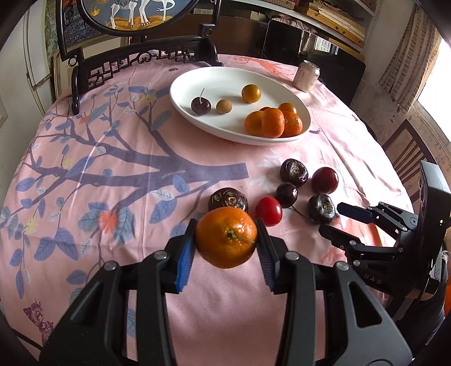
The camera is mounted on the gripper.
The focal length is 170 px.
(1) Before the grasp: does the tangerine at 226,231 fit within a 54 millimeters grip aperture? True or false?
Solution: True
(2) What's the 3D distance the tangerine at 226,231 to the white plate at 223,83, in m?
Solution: 0.333 meters
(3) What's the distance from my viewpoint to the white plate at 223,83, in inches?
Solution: 13.0 inches
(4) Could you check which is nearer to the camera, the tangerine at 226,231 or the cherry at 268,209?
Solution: The tangerine
